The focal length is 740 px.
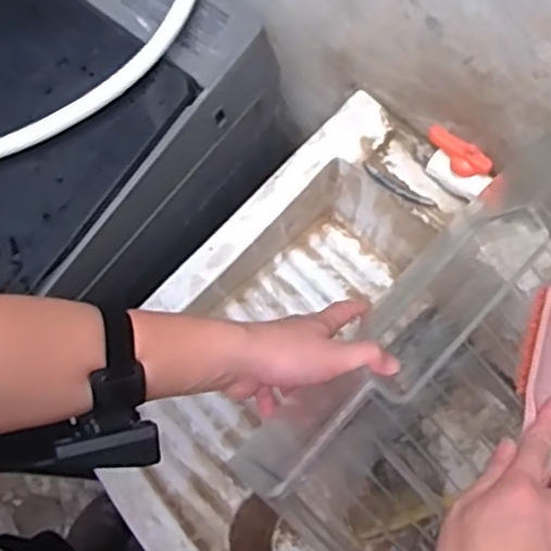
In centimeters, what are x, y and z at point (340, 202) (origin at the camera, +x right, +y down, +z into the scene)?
(7.9, -8.8, 89.3)

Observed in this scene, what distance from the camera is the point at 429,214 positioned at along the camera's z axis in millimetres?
788

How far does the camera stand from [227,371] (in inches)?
20.47

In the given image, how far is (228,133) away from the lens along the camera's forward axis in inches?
31.07

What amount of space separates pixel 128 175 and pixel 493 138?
0.35 metres

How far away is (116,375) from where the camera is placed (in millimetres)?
481

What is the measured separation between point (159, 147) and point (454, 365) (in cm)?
34.8

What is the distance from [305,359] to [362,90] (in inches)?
15.86

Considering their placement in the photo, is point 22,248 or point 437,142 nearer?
point 22,248

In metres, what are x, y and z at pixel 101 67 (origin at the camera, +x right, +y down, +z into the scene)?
(-0.165, -0.197, 0.709)

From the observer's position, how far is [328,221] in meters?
0.90

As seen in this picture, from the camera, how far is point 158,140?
0.70 metres

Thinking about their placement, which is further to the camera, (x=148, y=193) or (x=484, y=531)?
(x=148, y=193)

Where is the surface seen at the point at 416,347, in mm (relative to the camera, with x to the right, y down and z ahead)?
(111, 56, 579)

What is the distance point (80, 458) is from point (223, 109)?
0.40 m

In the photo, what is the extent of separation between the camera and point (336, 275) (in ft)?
2.88

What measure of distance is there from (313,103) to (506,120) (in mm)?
286

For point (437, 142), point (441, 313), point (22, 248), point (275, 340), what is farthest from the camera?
point (437, 142)

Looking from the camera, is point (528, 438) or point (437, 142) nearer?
point (528, 438)

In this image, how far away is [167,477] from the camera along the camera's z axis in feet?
2.38

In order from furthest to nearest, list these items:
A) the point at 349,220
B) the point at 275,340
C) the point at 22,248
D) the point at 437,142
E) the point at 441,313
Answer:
the point at 349,220 > the point at 437,142 > the point at 22,248 > the point at 441,313 > the point at 275,340

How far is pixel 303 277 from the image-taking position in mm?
865

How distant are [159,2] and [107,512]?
1033 millimetres
